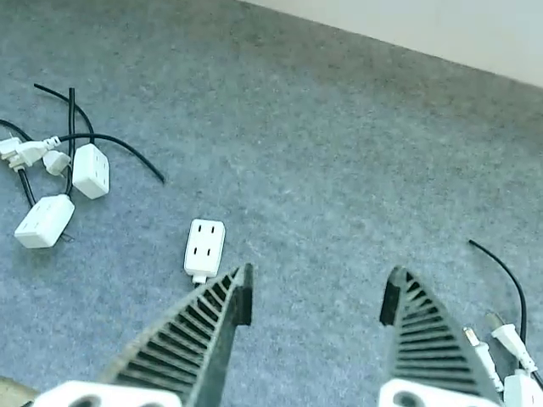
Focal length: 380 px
Query: Is the point at <461, 194> or the point at <142, 17> the nearer one?
(1) the point at <142, 17>
(2) the point at <461, 194>
Result: (2)
Query: does the point at <36, 373> sit further than 6 inches away from the lens
(1) Yes
(2) No
Result: (1)
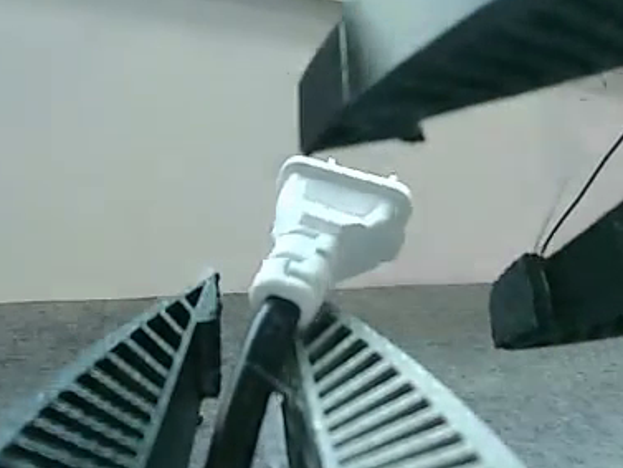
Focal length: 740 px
Query: Is the point at <58, 45> or the point at <572, 109> the nearer one?
(1) the point at <572, 109>
(2) the point at <58, 45>
Result: (2)
Query: does the point at <12, 222> sit further than 11 inches away from the lens
(1) No
(2) Yes
Result: (2)
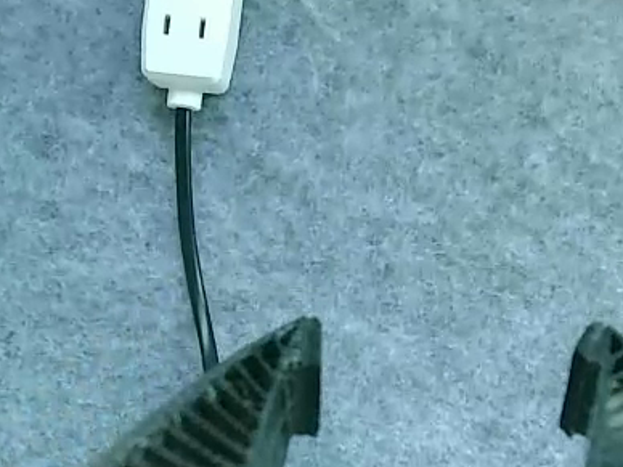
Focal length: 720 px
Query: Is the point at <175, 445> or the point at <164, 355> the nearer one?
(1) the point at <175, 445>
(2) the point at <164, 355>
Result: (1)
Query: does the point at <60, 215> sit further than 20 inches away from the lens
(1) Yes
(2) No
Result: (2)
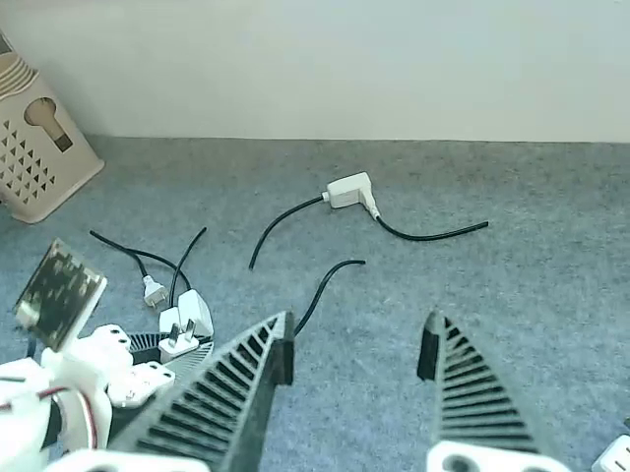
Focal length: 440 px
Query: Is the point at <366, 391> or the point at <138, 53> the nearer one?
(1) the point at <138, 53>
(2) the point at <366, 391>
Result: (2)
Query: does the point at <519, 101> sit further than 8.8 inches away from the lens
(1) No
(2) Yes
Result: (2)
